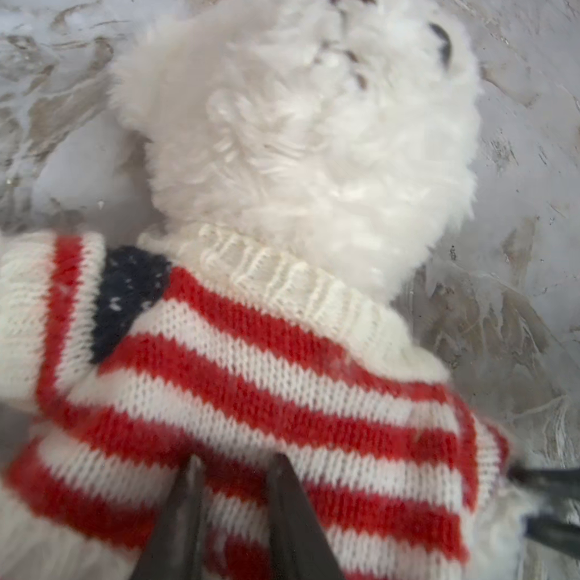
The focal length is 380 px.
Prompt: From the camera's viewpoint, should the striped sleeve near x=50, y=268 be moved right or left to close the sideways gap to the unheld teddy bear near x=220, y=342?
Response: right

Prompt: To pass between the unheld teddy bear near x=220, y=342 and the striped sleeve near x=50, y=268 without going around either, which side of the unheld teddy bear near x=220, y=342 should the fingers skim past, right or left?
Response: left

